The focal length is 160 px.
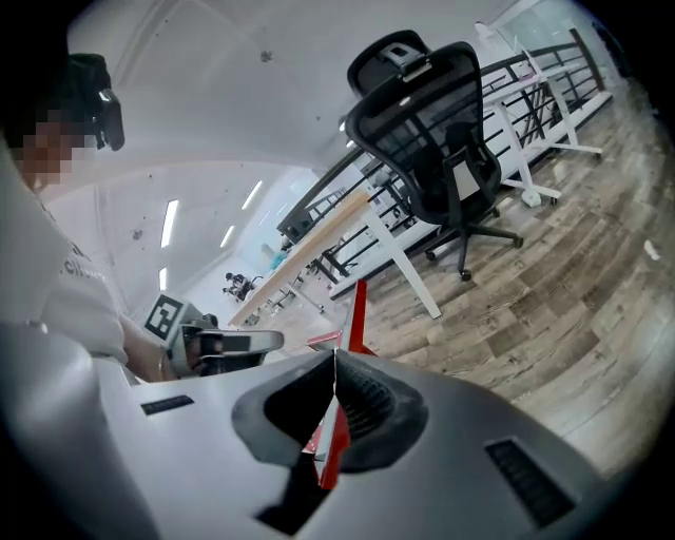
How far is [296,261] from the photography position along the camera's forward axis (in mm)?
684

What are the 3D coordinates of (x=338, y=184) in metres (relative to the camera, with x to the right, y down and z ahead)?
(0.108, -3.767, 6.164)

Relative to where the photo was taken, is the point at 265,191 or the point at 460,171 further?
the point at 265,191

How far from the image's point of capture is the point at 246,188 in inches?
181.22

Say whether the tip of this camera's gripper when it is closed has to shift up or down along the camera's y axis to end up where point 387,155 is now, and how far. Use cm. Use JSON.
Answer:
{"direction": "up", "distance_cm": 47.2}

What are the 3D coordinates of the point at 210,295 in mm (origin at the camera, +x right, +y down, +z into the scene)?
(-4590, 808, 4961)

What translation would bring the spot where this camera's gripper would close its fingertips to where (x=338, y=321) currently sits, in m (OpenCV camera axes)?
(0.032, 0.409, 1.412)

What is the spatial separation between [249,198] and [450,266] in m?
6.045

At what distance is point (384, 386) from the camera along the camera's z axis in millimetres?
64

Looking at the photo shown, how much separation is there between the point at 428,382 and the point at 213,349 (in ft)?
0.729

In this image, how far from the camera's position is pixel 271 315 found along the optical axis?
3562 mm

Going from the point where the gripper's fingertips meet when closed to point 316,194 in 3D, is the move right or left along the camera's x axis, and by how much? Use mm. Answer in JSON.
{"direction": "left", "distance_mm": 164}

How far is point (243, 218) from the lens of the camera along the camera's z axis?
5.508 metres

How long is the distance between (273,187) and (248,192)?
0.906 metres

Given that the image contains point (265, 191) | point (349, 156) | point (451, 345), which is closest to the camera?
point (451, 345)

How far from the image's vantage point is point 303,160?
3788 mm

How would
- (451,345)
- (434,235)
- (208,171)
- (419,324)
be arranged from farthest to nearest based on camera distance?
(208,171), (434,235), (419,324), (451,345)

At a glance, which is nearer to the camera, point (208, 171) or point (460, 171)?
point (460, 171)

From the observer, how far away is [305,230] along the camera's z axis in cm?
159.3

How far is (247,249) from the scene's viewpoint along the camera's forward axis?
238.62 inches

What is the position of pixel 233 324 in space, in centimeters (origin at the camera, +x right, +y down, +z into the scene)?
(-74.7, 37.1, 102.8)

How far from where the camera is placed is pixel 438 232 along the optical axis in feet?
2.970

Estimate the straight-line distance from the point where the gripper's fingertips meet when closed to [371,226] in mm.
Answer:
563

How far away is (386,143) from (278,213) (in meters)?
5.736

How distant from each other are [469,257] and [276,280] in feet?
3.923

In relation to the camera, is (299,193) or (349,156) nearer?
(349,156)

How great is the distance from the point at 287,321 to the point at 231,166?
14.288 feet
